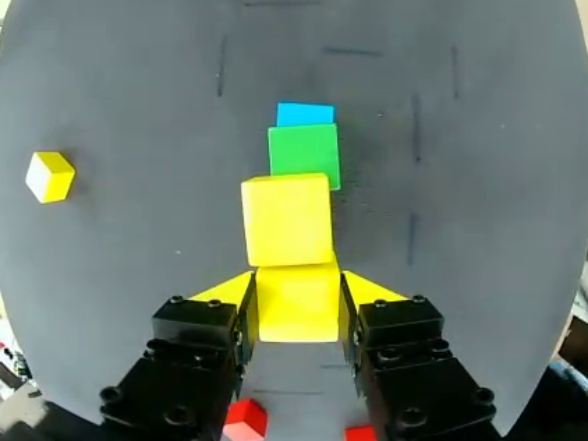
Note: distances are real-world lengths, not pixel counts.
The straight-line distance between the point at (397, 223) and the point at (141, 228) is 182 mm.
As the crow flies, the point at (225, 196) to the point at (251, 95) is 68 mm.
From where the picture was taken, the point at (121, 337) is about 225 mm away.
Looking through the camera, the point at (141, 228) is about 199 mm away.
